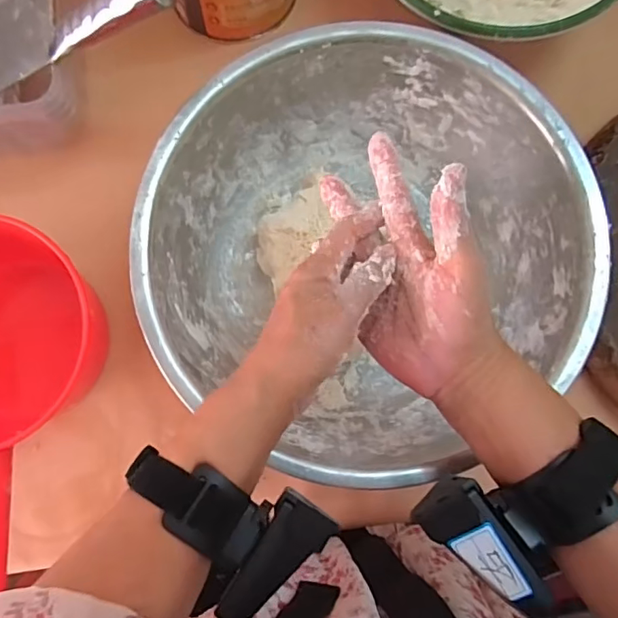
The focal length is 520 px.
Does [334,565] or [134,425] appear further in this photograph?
[134,425]

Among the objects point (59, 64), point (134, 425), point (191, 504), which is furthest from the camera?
point (134, 425)

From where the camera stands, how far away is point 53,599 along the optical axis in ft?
0.66

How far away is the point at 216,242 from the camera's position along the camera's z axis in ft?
1.57

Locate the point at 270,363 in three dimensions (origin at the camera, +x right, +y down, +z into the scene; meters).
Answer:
(-0.021, 0.029, 0.276)

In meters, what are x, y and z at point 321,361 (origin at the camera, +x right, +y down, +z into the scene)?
(0.007, 0.029, 0.282)

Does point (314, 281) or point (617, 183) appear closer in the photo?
point (314, 281)

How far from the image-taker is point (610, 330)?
1.498 feet

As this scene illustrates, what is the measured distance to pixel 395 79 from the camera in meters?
0.45

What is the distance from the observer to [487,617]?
33.8cm

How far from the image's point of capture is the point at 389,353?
0.32 meters

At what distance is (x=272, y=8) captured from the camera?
19.49 inches

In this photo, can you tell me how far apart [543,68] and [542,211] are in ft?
0.79

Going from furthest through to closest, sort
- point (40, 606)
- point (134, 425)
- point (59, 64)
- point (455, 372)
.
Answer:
point (134, 425), point (59, 64), point (455, 372), point (40, 606)

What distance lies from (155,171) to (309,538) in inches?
11.02

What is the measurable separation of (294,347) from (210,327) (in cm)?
19.1

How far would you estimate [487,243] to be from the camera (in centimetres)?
48.6

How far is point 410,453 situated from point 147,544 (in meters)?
0.21

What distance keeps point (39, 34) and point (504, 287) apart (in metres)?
0.43

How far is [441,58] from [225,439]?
33.5 cm

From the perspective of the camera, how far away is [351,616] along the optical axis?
304 millimetres

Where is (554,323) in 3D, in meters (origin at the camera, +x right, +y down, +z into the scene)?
(0.186, 0.011, 0.408)

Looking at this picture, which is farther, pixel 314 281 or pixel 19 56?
pixel 19 56
